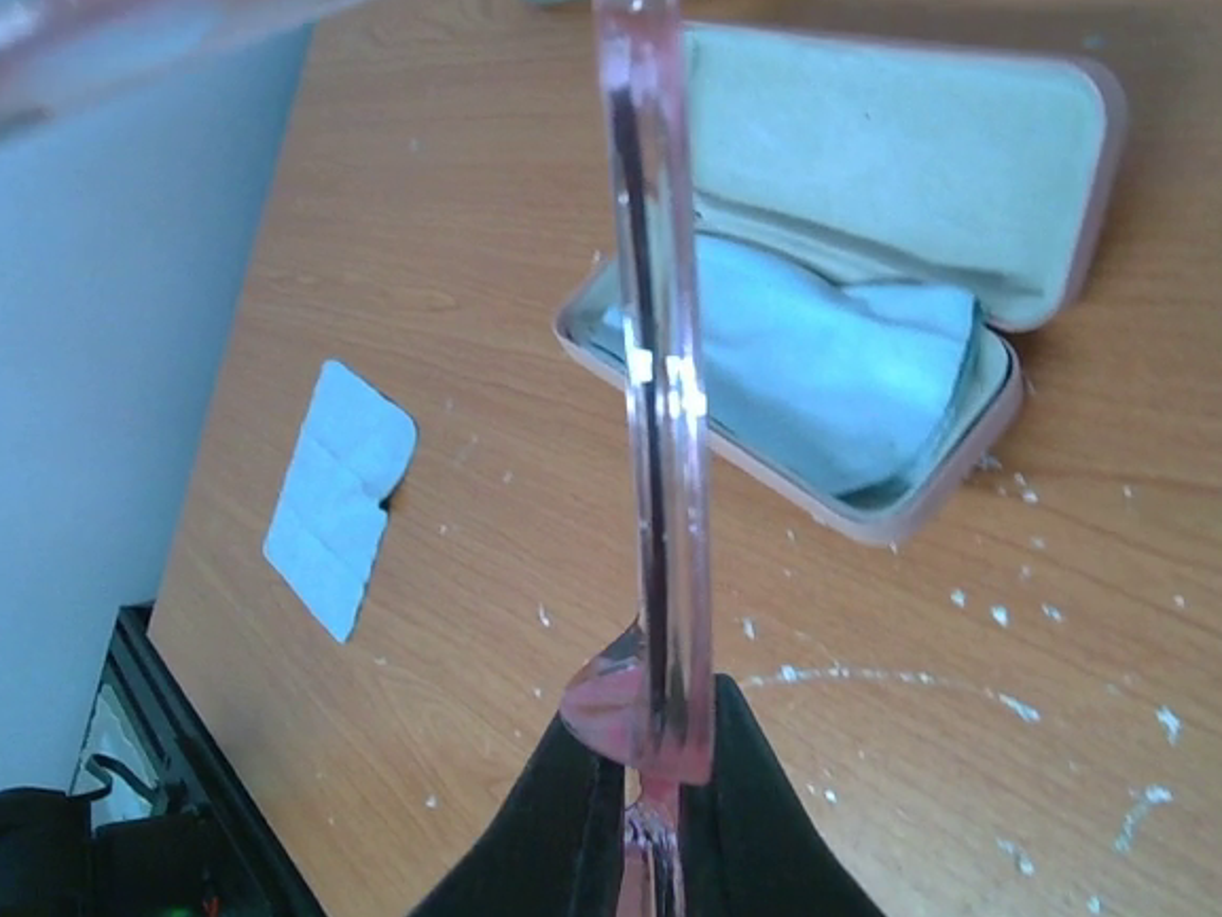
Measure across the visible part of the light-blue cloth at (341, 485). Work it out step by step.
Actual size ≈ 13.7 cm
Edges: (303, 599), (374, 389)
Size in the image = sqrt((374 - 303)^2 + (599 - 389)^2) = 222 px
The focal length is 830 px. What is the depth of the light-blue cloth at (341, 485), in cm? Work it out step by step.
Distance = focal length * actual size / size in the image = 830 * 13.7 / 222 = 51.2 cm
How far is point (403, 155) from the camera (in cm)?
51.6
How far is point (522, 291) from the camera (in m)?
0.41
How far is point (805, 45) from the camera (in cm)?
25.5
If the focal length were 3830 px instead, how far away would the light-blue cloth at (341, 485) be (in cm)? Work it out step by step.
Distance = focal length * actual size / size in the image = 3830 * 13.7 / 222 = 236.4 cm
